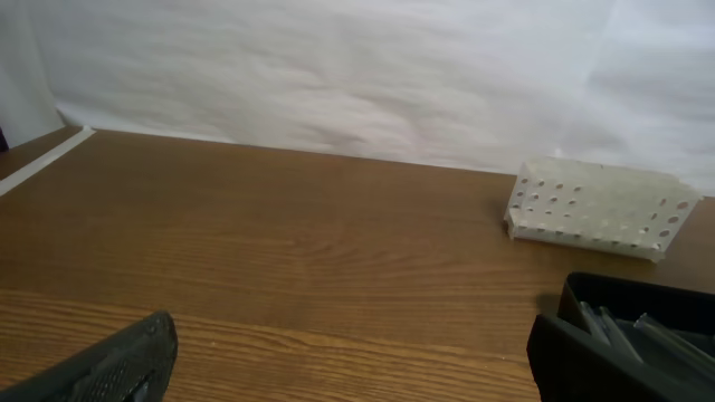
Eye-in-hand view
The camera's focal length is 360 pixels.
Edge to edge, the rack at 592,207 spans 10.6 centimetres.
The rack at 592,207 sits 43.8 centimetres from the camera.
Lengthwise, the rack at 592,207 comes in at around 19.7 centimetres.
